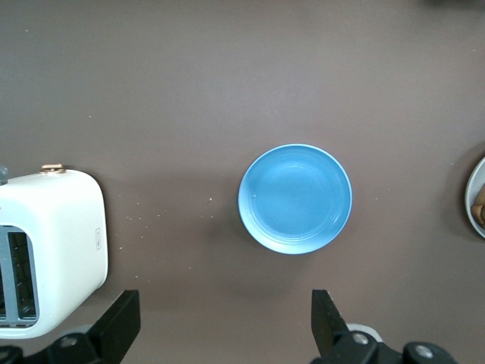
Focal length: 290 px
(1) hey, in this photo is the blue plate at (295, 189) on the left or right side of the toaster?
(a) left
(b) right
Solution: (b) right
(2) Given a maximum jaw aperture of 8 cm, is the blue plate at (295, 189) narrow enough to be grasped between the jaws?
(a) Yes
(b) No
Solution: (b) No
